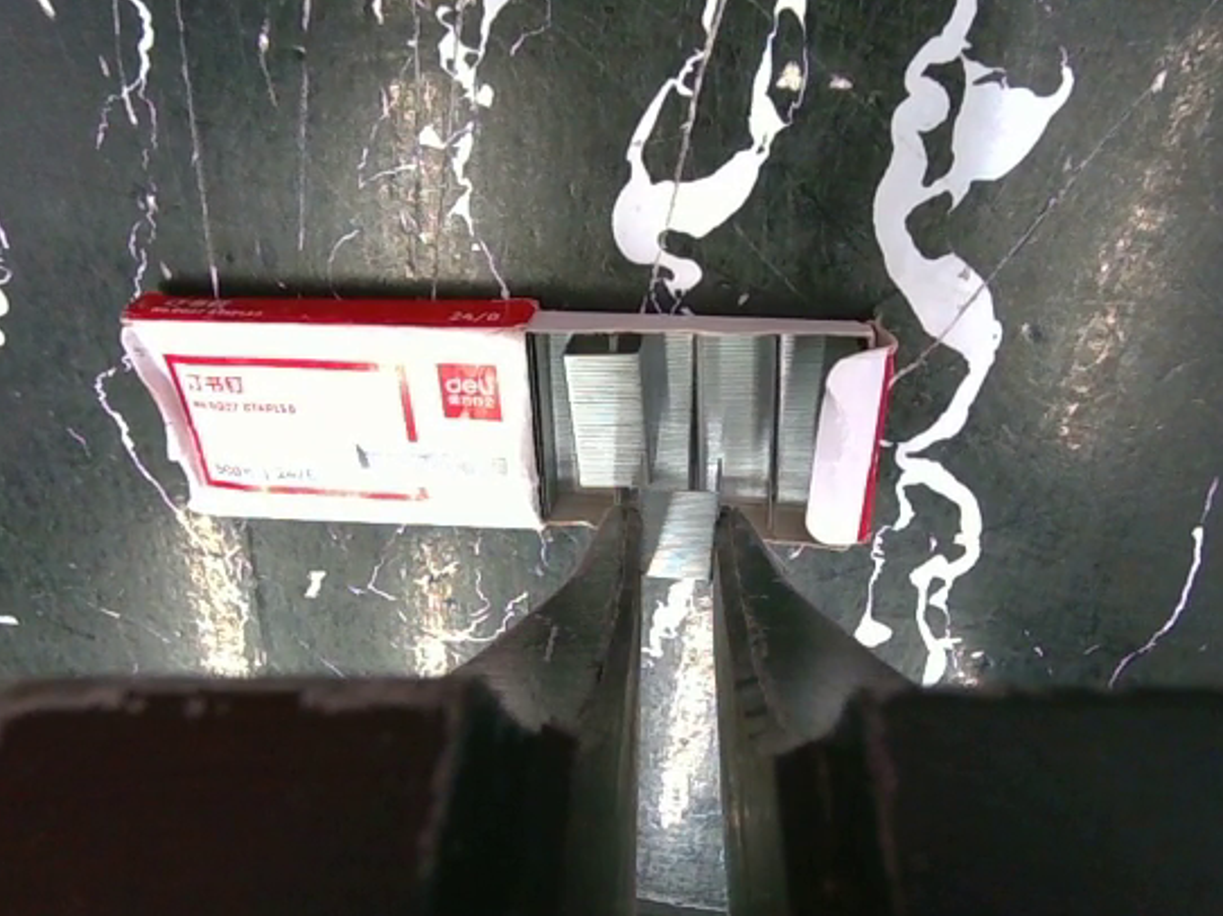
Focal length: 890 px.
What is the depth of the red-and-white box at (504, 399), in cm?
15.8
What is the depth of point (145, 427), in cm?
16.6
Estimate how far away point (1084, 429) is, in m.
0.150
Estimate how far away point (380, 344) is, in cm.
14.0
